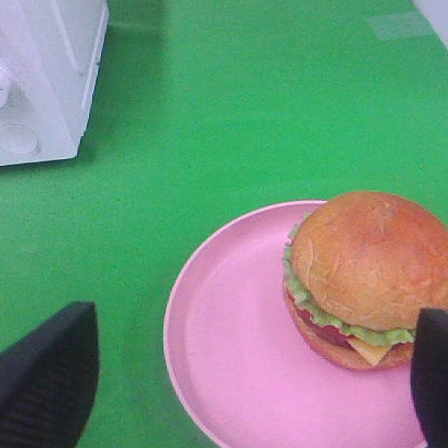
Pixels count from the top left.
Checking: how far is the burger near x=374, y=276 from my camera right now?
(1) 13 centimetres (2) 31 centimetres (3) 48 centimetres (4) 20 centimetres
2
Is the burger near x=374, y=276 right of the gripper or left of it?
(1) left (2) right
2
